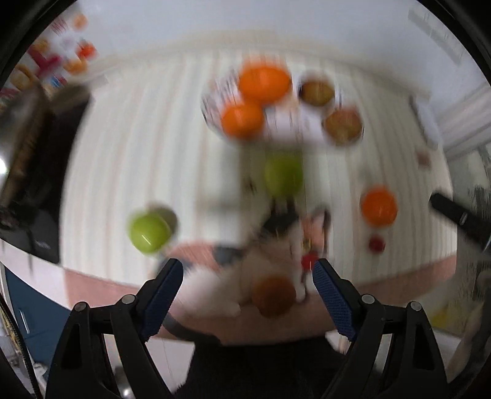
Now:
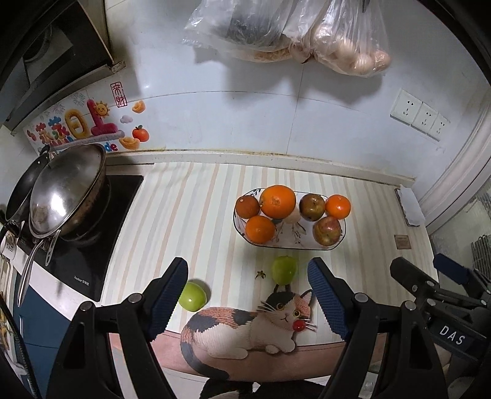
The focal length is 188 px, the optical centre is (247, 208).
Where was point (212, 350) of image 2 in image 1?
[192, 308]
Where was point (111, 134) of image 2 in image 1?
[55, 65]
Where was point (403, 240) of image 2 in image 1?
[423, 156]
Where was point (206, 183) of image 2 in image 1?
[168, 80]
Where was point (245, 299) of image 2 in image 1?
[228, 223]
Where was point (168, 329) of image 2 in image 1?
[133, 284]
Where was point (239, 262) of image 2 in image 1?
[216, 172]
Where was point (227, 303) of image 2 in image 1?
[202, 232]
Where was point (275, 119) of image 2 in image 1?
out of view
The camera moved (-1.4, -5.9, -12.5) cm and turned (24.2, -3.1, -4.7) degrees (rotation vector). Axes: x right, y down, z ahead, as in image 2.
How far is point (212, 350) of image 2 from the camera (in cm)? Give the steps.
Match in image 1: (192, 308)
Lens distortion: too large to triangulate
Estimated depth ≈ 28.2 cm
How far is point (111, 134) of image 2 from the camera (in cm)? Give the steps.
Match in image 1: (55, 65)
Lens distortion: too large to triangulate
Estimated depth ≈ 46.0 cm
